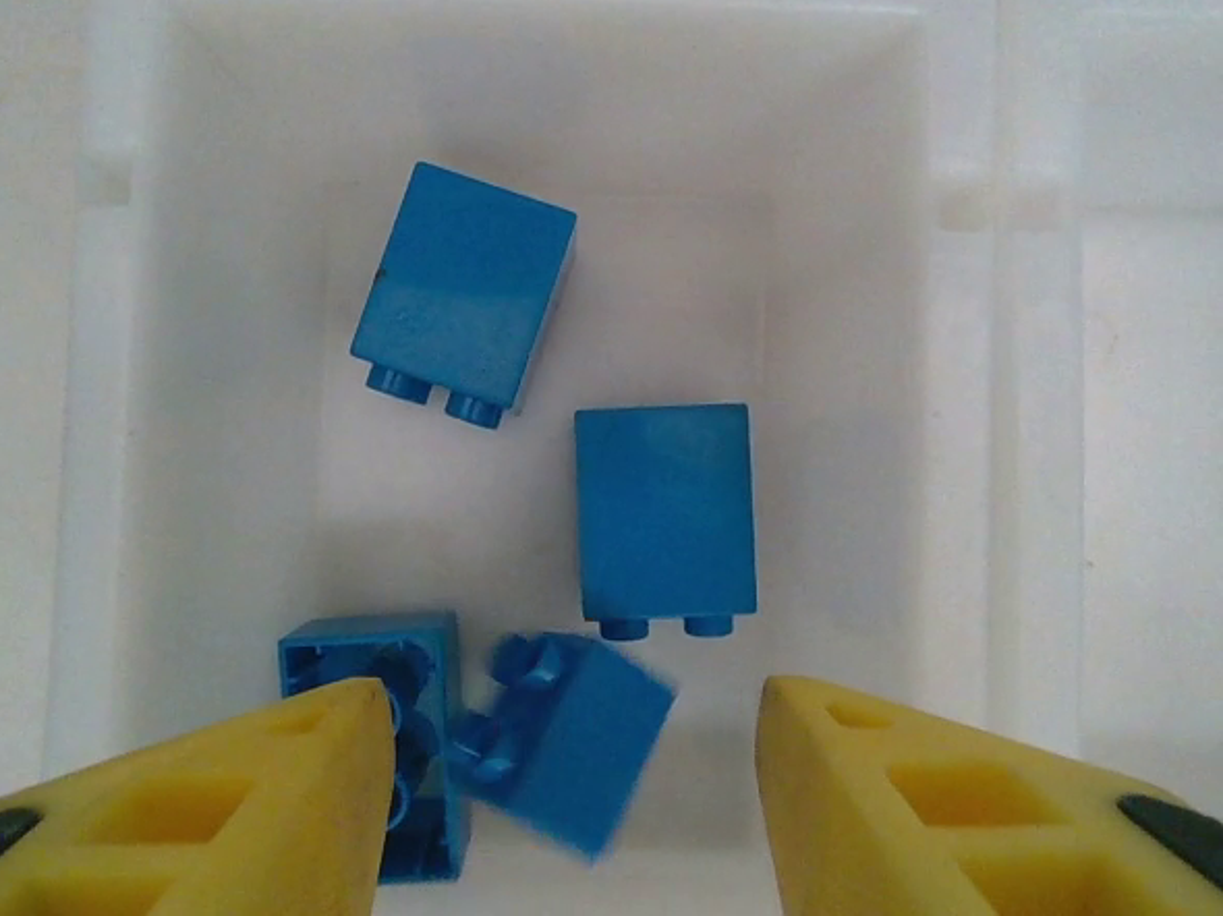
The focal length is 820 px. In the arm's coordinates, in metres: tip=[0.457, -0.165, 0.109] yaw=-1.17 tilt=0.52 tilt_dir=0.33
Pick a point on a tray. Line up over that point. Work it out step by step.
Tray: at (127, 336)
Spot straight below the gripper: (561, 622)
Gap right in the picture ~ -0.056 m
Gap up in the picture ~ 0.047 m
Picture right, in the arm's axes = (cos(yaw), sin(yaw)) = (cos(-1.17), sin(-1.17)) = (0.390, -0.921)
Picture up, in the arm's axes = (-sin(yaw), cos(yaw)) = (0.921, 0.390)
Move = gap right * picture right + gap up * picture up = -0.056 * (0.390, -0.921) + 0.047 * (0.921, 0.390) = (0.021, 0.070) m
New position = tip + move = (0.457, -0.165) + (0.021, 0.070) = (0.478, -0.095) m
Distance to move = sqrt(0.021**2 + 0.070**2) = 0.073 m
Lined up before the move (within 0.02 m)? 0.073 >= 0.02, so no
